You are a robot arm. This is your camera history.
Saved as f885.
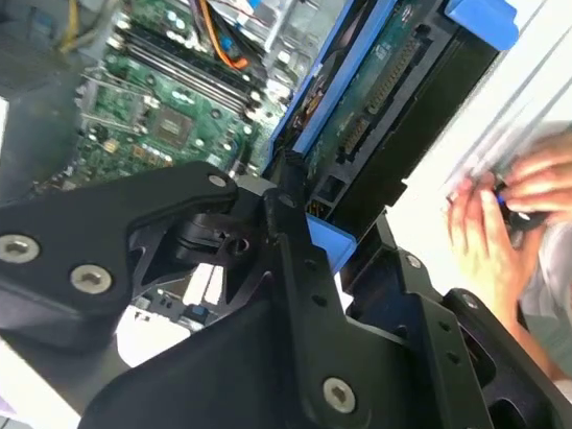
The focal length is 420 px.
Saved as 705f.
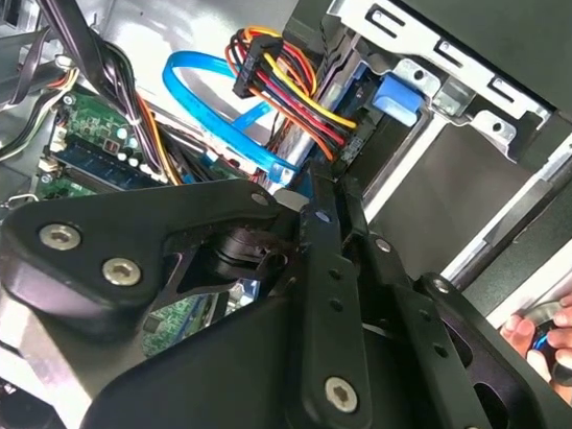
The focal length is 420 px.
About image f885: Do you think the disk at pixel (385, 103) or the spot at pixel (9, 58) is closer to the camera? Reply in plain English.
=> The nearer one is the disk at pixel (385, 103).
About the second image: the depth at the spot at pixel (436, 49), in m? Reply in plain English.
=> It's 0.128 m away.
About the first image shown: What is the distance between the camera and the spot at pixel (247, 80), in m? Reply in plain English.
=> About 0.426 m.
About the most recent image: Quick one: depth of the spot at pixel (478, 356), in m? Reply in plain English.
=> Looks like 0.099 m.
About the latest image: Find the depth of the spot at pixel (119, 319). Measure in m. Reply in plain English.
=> Depth: 0.067 m.
